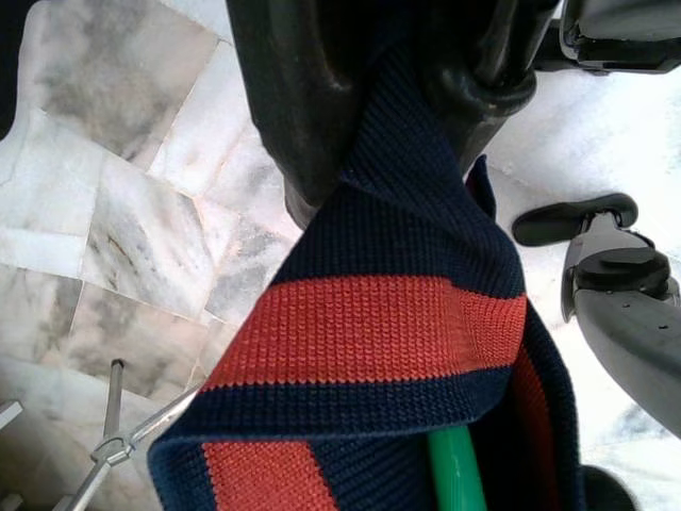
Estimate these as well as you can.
straight-line distance the surface at (194, 86) to the surface at (216, 143): 10.7 cm
less depth (the surface at (612, 85) vs the surface at (22, 372)): the surface at (612, 85)
depth to the surface at (194, 86): 79.0 cm
more distant of the surface at (104, 330) / the surface at (600, 219): the surface at (104, 330)
